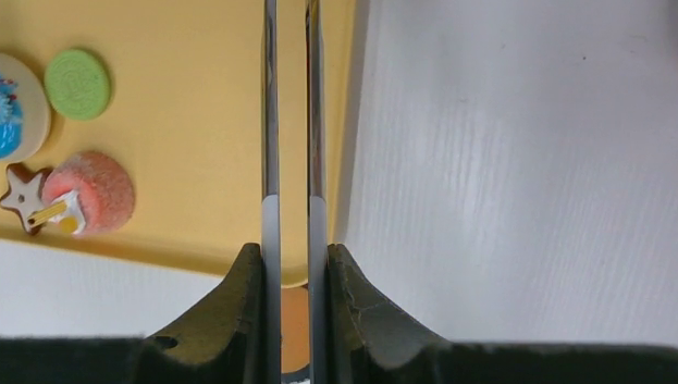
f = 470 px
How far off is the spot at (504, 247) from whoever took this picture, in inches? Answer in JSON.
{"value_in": 11.0}
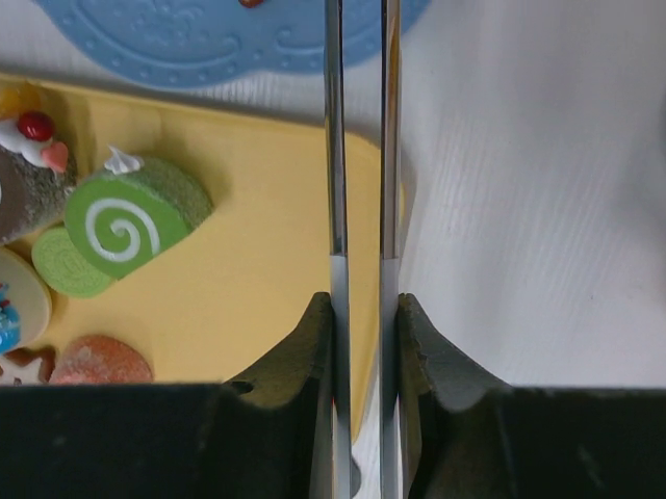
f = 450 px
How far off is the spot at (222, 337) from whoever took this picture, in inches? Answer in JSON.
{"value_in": 11.1}
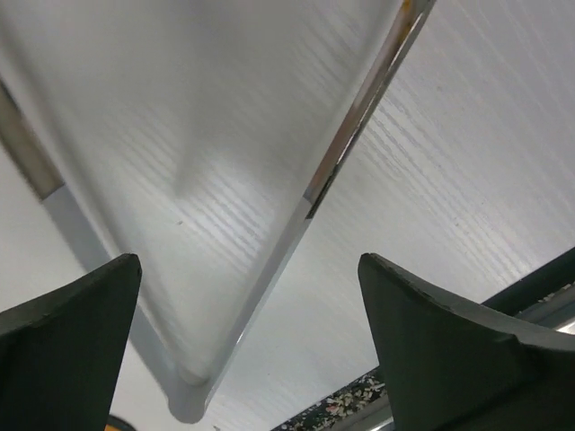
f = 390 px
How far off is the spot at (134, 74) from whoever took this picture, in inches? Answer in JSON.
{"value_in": 6.0}
